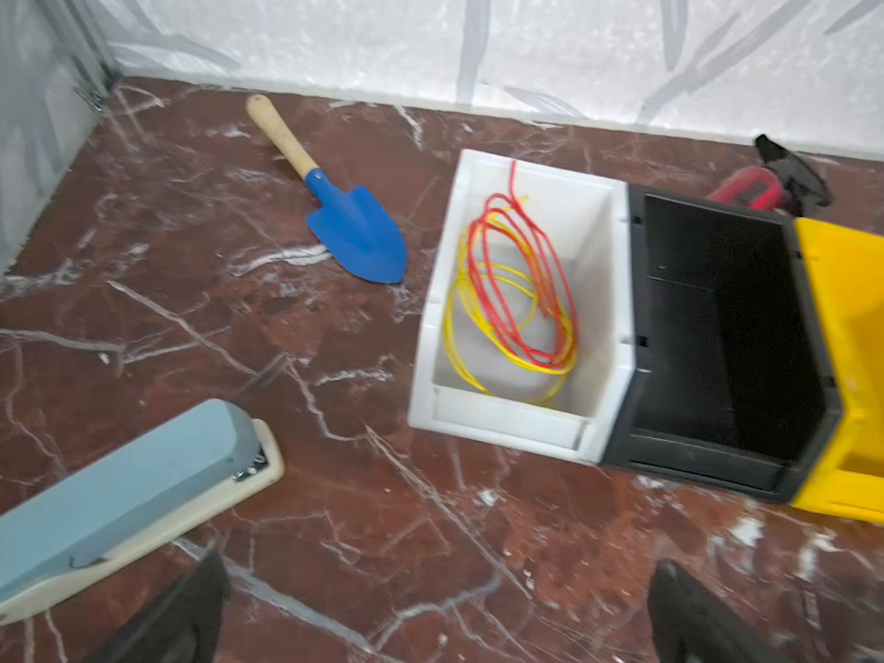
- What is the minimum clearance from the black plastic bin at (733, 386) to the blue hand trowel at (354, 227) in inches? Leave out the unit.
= 6
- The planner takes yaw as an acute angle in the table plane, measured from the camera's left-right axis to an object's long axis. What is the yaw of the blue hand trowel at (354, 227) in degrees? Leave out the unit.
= 48
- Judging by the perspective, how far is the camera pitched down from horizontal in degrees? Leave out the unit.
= 60
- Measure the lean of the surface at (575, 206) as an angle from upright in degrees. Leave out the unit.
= 18
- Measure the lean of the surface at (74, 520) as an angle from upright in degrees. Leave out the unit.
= 79
